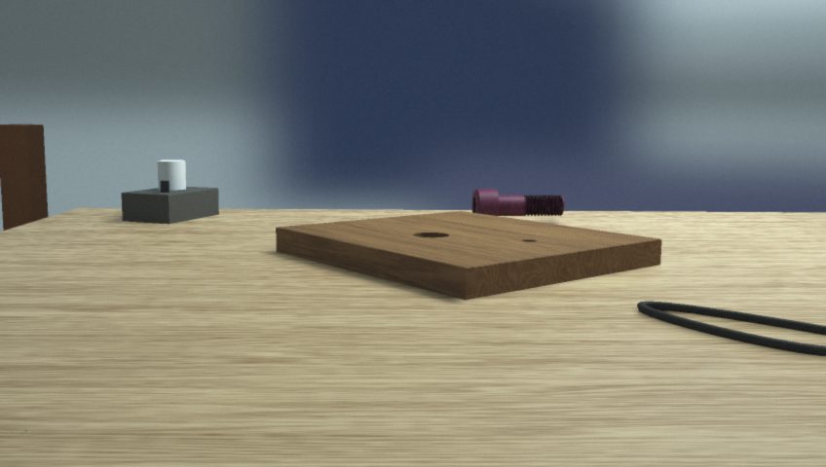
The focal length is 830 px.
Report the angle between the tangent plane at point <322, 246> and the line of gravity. 0°
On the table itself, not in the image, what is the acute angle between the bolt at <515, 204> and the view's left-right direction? 7°
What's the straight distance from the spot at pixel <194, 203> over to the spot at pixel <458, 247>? 34.4 cm
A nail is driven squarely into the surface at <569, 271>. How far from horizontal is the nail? 0°
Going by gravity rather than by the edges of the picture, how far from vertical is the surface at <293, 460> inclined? 90°
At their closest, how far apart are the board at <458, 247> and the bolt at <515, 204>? 5.0 cm
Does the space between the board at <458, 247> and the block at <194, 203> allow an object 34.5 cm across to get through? no
